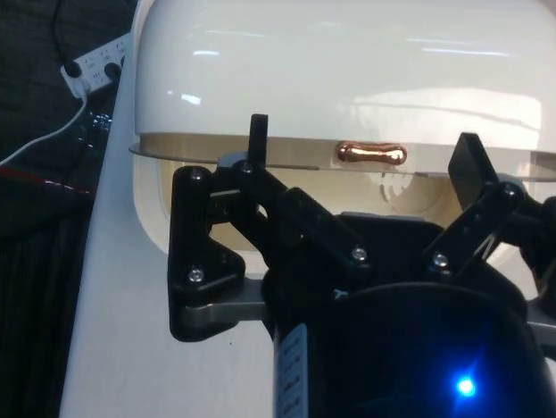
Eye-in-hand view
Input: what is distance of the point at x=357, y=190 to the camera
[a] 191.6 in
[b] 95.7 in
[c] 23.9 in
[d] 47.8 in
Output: c
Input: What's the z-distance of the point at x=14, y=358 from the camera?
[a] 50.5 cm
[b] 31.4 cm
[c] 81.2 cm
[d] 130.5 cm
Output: d
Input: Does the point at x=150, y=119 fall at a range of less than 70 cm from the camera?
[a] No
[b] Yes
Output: b
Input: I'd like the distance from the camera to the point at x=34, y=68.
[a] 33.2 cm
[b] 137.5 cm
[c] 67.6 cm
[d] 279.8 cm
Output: b
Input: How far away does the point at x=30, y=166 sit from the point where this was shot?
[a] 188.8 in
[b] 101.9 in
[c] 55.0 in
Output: c
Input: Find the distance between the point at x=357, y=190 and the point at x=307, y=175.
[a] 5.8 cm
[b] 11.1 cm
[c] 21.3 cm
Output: a
